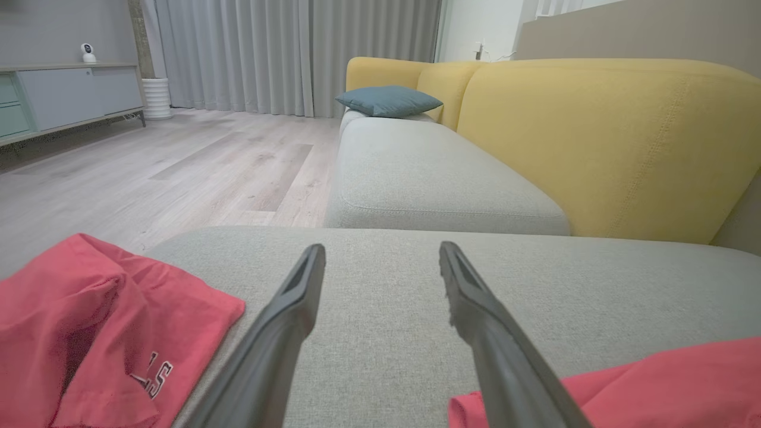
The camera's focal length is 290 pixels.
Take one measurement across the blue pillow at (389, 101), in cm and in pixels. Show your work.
Real span ~ 62.3 cm
Endpoints: (339, 101), (441, 101)
Span in the image = 441 - 339 = 102 px
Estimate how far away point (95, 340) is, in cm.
16.6
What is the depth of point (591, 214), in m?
0.662
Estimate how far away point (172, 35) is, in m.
3.071
